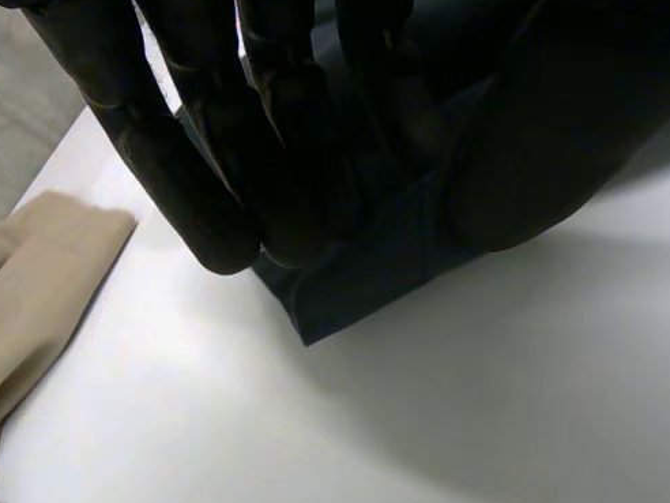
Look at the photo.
(1) How far off is the spot at pixel (x=217, y=286) from whoever took this picture, in cm?
Solution: 20.9
(2) Which is more close to camera, the spot at pixel (x=45, y=105) or the spot at pixel (x=29, y=499)?
Solution: spot at pixel (x=29, y=499)
(3) camera to the spot at pixel (x=15, y=119) longer than camera to the spot at pixel (x=26, y=395)?
Solution: yes
(4) Distance of the spot at pixel (x=37, y=389) from the lens, in cm?
Solution: 23.9
(5) distance from the spot at pixel (x=26, y=395) to the spot at pixel (x=45, y=105), in cm?
Solution: 36.3
